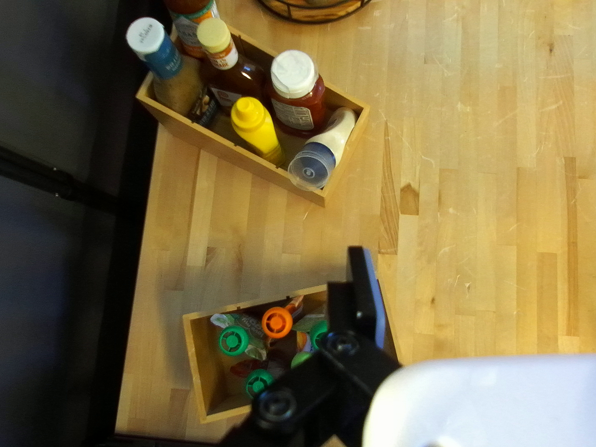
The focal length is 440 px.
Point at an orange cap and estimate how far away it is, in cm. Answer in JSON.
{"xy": [277, 320], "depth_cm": 45.8}
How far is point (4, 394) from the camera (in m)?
0.61
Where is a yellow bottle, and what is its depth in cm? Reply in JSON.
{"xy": [253, 124], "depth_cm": 52.3}
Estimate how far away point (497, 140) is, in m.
0.65
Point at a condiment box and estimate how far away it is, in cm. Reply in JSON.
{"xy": [217, 140], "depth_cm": 57.2}
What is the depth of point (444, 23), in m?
0.69
